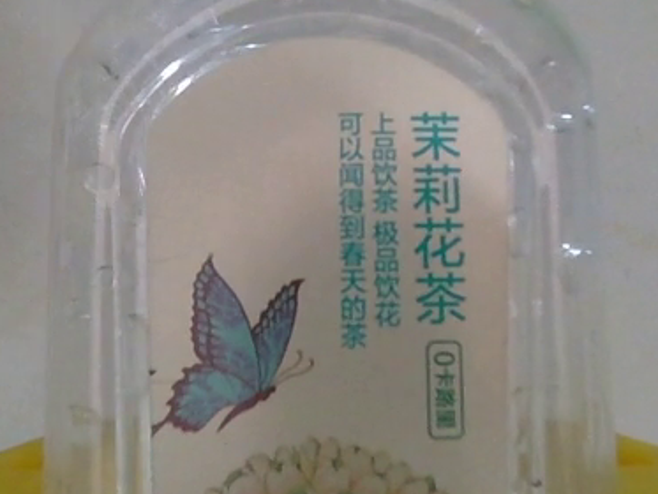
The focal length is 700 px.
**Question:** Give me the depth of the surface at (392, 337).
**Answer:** ~7.1 cm

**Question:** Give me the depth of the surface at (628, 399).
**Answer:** ~14.1 cm

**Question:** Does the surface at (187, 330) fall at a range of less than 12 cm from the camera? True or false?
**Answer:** true

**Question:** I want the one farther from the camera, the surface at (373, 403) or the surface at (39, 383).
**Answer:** the surface at (39, 383)

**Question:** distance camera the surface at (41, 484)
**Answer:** ~7.5 cm

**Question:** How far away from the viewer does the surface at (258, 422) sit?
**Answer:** ~7.0 cm

